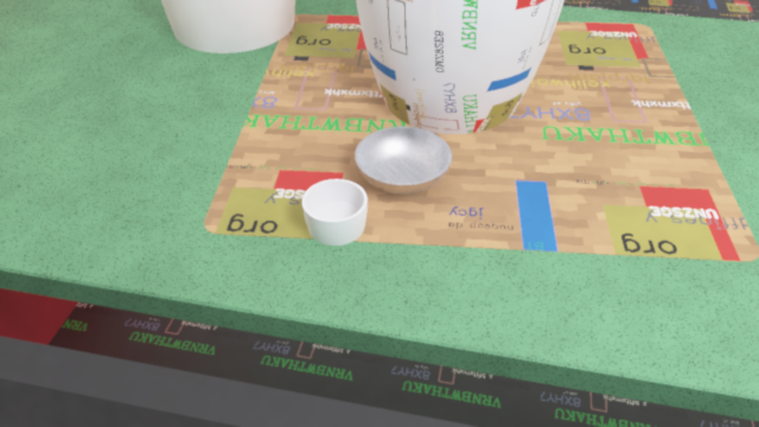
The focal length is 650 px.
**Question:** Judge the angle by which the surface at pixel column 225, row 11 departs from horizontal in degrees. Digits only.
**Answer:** 85

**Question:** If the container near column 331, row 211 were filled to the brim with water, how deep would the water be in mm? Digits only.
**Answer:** 24

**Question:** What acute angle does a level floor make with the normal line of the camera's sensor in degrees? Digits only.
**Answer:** 42

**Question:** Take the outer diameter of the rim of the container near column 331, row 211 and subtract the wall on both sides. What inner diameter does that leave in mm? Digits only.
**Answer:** 52

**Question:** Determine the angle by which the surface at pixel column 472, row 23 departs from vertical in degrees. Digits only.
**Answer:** 5

